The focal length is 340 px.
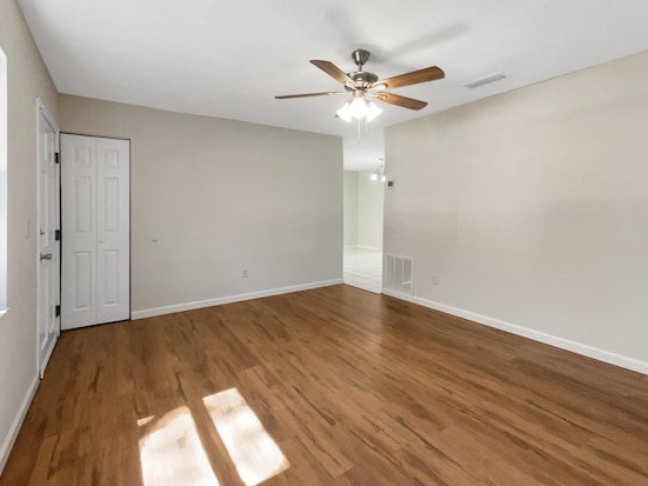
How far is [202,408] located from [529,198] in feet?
11.4

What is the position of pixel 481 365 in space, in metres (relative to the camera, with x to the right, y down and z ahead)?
(1.35, 1.05, 2.81)

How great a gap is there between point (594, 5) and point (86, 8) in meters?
3.13

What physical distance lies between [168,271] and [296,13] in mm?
3303

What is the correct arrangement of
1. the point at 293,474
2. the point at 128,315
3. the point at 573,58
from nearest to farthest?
1. the point at 293,474
2. the point at 573,58
3. the point at 128,315

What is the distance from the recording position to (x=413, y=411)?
216cm

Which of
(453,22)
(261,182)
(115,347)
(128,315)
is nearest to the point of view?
(453,22)

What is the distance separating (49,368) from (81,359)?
0.73 feet

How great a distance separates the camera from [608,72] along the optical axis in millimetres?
2800

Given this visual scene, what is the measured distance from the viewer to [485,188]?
12.4ft

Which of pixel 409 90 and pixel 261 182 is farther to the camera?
pixel 261 182

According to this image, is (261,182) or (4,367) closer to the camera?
(4,367)

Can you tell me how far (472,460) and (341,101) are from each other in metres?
3.49

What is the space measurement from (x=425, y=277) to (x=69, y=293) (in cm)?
420

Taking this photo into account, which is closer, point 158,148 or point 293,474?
point 293,474

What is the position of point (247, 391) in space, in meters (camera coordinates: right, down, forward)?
(-0.55, 1.08, 2.44)

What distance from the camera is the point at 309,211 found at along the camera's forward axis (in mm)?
5455

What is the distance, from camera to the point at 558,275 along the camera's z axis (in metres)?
3.17

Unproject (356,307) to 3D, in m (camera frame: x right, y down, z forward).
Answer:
(0.45, 0.87, 4.49)

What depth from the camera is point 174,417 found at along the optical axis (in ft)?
7.01

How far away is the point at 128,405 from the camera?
227cm

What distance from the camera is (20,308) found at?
7.00 ft

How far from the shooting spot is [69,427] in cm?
203
